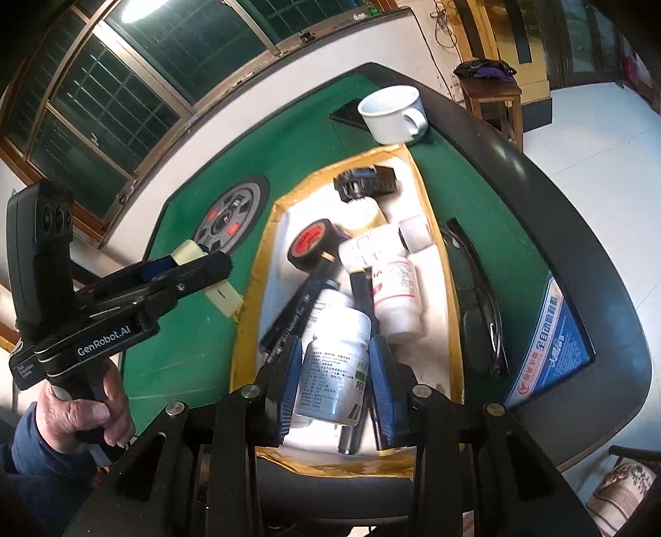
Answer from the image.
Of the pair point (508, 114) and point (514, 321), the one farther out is point (508, 114).
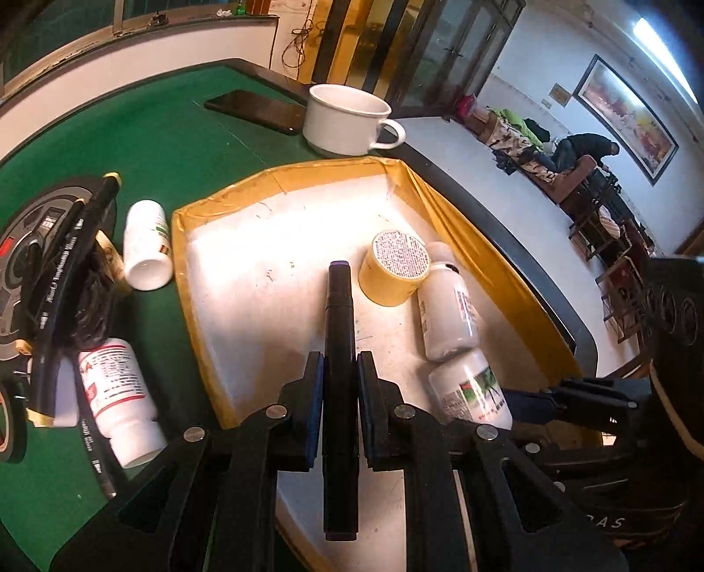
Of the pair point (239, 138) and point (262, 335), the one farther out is point (239, 138).
